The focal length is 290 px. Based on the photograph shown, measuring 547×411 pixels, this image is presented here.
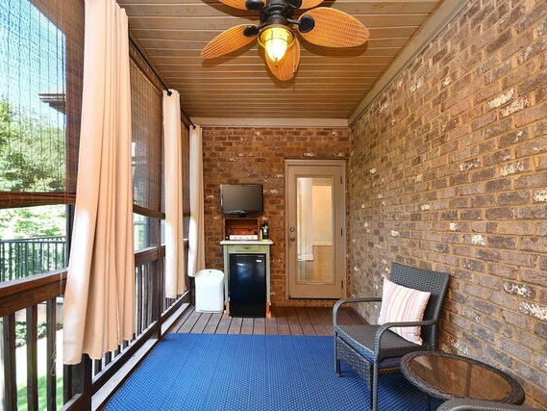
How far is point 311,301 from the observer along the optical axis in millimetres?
4335

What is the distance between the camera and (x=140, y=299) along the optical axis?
276 cm

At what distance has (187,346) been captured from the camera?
2.90 m

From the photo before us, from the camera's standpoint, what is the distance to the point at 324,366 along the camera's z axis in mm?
2553

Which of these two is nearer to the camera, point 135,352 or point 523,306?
point 523,306

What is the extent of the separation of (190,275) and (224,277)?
0.46 meters

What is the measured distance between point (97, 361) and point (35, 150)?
5.44 feet

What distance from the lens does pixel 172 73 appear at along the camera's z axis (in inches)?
116

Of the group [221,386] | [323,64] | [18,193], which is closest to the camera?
[18,193]

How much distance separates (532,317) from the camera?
1352 millimetres

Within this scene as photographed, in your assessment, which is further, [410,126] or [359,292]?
[359,292]

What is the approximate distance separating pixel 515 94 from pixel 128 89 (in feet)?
7.38

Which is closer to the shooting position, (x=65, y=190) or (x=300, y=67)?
(x=65, y=190)

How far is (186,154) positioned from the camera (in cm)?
411

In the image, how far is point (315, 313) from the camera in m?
4.00

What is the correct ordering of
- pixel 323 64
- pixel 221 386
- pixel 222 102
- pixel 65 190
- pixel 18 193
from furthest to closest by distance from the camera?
pixel 222 102 → pixel 323 64 → pixel 221 386 → pixel 65 190 → pixel 18 193

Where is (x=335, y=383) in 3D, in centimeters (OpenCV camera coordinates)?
(49, 140, 229)

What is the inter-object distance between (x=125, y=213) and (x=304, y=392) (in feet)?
5.96

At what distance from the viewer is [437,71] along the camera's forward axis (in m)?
2.10

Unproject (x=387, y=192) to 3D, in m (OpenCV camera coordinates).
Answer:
(1.18, -0.13, 2.99)

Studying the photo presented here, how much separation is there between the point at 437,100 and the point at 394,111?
0.74 metres

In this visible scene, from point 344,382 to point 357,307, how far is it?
5.56 ft

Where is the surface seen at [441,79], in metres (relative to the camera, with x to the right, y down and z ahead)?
(1.19, -0.89, 2.06)
